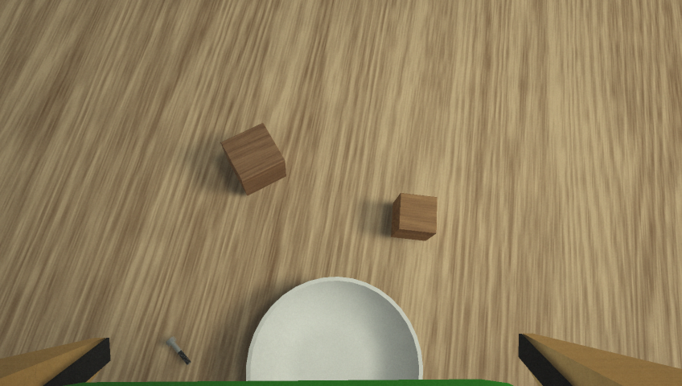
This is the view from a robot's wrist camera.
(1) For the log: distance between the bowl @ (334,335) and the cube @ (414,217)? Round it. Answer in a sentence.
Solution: A straight line from the bowl @ (334,335) to the cube @ (414,217) would be 4 inches long.
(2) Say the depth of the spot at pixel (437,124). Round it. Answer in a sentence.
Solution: In camera coordinates, the spot at pixel (437,124) has a depth of 16 inches.
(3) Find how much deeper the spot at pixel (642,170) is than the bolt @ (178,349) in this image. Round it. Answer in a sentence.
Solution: Behind the bolt @ (178,349), at a greater camera distance, sits the spot at pixel (642,170), by 4 inches.
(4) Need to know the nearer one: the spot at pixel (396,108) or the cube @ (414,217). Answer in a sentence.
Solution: Of the spot at pixel (396,108) and the cube @ (414,217), the lower depth value goes to the cube @ (414,217).
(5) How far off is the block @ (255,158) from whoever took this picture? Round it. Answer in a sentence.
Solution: The estimated depth of the block @ (255,158) from the camera is 13 inches.
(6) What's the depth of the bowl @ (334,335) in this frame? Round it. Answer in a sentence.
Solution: From the viewpoint of this photo, the bowl @ (334,335) is 13 inches away.
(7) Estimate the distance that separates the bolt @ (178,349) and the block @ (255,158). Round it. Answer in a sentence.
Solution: The real-world distance between the bolt @ (178,349) and the block @ (255,158) is approximately 6 inches.
